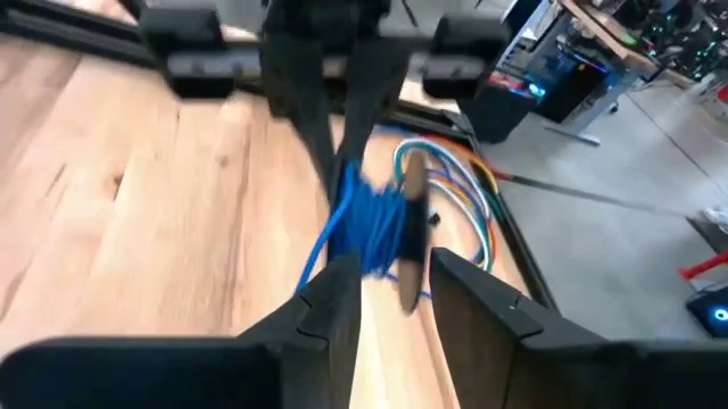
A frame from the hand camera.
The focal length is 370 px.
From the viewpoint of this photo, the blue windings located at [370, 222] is 155 mm away.
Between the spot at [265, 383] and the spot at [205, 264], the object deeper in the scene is the spot at [205, 264].
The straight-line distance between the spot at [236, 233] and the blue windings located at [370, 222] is 294 mm.
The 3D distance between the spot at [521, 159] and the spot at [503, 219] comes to 2126 mm.
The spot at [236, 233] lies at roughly 409 mm from the camera.
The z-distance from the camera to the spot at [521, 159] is 2519 mm.
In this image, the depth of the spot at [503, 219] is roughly 602 mm.
